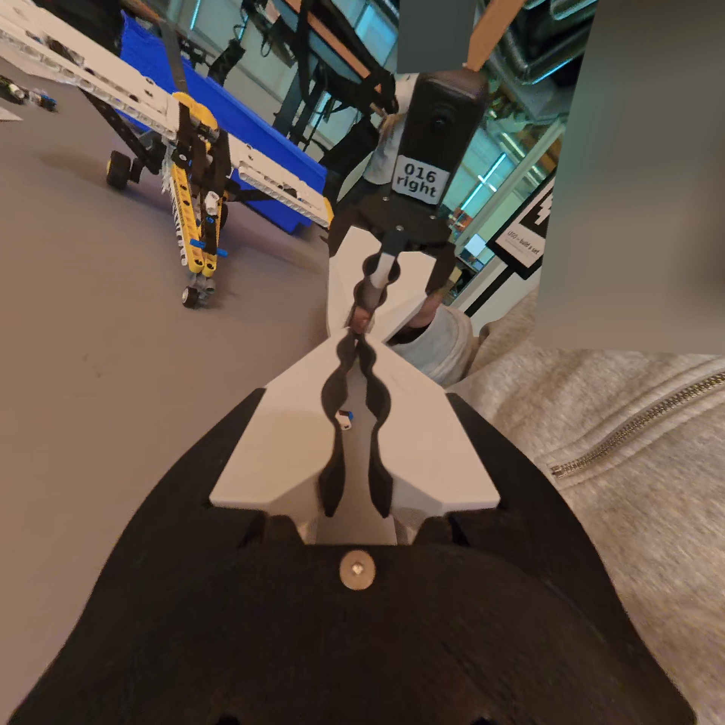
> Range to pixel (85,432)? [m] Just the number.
0.133
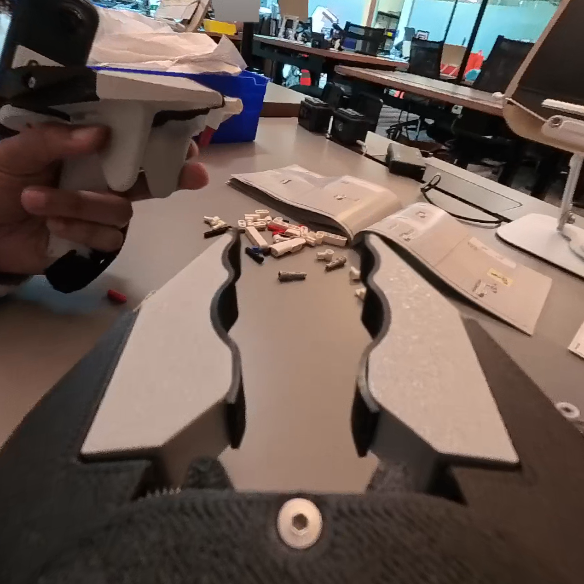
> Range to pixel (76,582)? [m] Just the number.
0.048
